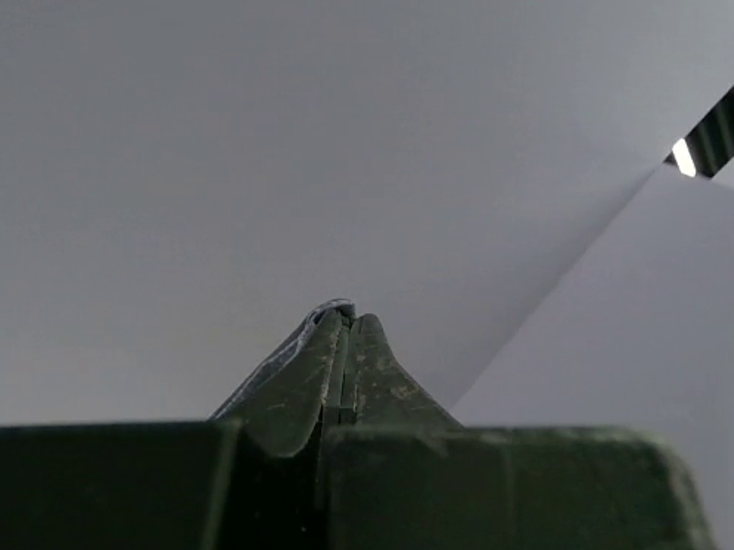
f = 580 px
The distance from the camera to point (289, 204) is 0.672 metres.
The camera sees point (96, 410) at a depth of 0.686 metres.
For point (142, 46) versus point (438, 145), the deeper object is point (438, 145).
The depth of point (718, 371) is 0.766 metres.
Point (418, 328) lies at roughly 0.876 metres from the camera.
